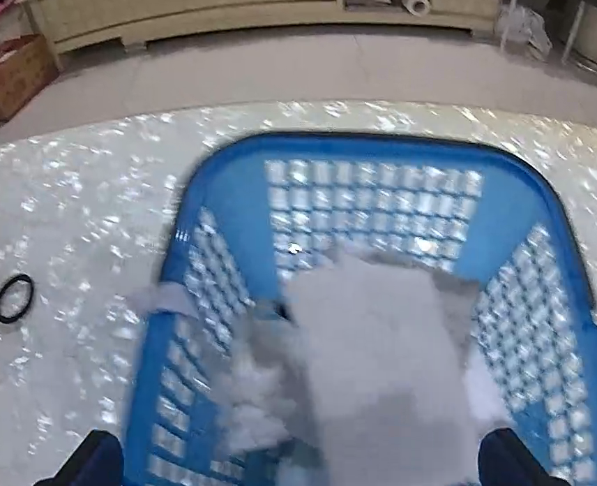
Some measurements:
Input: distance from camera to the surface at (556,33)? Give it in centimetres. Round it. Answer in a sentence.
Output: The depth of the surface at (556,33) is 144 centimetres.
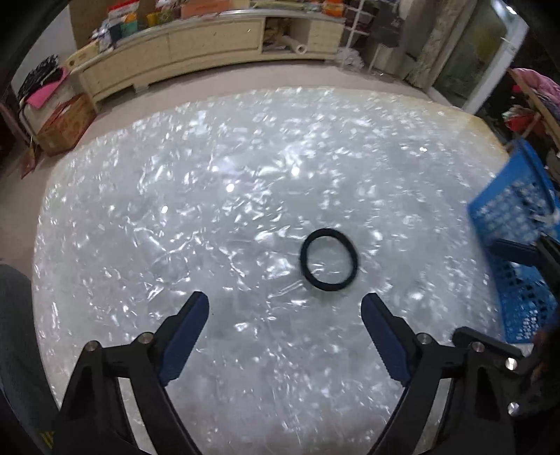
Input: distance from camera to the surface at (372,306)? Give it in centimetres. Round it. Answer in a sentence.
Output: The depth of the surface at (372,306) is 9 centimetres.
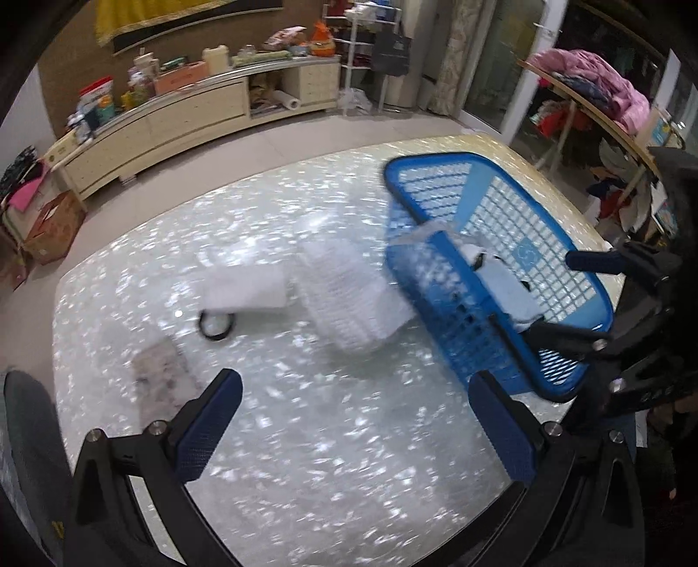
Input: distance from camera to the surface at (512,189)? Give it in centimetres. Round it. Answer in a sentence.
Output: The depth of the surface at (512,189) is 27 centimetres.
